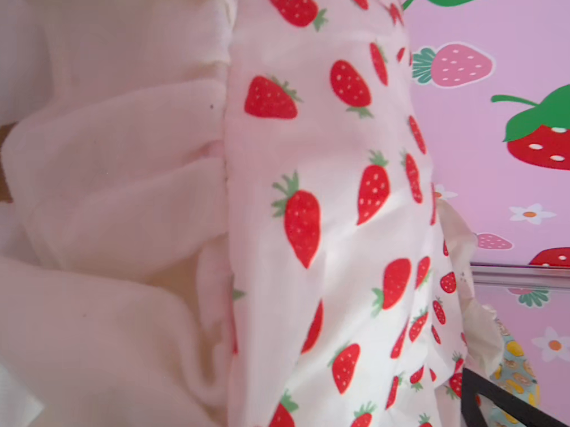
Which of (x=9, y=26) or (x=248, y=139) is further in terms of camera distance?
(x=9, y=26)

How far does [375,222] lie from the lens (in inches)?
5.60

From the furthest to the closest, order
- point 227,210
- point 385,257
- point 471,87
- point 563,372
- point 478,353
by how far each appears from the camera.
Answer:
point 563,372 > point 471,87 > point 478,353 > point 385,257 > point 227,210

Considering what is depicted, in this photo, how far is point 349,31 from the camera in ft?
0.50

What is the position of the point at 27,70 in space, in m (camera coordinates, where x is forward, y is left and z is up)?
(0.135, 0.101, 0.053)

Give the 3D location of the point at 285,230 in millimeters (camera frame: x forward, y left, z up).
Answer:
(101, 1, -4)

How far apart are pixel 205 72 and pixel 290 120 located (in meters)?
0.03

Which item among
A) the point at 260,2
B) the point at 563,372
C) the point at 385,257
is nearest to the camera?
the point at 260,2

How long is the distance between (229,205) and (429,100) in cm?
52.6

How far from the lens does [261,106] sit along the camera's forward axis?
0.363 ft

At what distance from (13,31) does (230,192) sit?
0.12m

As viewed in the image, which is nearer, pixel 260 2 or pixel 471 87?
pixel 260 2

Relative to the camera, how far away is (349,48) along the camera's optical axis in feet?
0.49

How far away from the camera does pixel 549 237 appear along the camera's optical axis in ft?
2.48

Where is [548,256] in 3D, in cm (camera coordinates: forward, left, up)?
(80.8, -49.6, -7.7)

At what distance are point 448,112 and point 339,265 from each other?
508 mm

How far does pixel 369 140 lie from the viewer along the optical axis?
13.8 centimetres

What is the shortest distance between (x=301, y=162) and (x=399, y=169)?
0.185 feet

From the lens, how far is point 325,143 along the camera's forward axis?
0.394ft

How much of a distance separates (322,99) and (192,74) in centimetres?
4.3

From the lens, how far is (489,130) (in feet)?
1.89

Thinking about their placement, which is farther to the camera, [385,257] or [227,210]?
[385,257]

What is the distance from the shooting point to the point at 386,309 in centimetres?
15.8
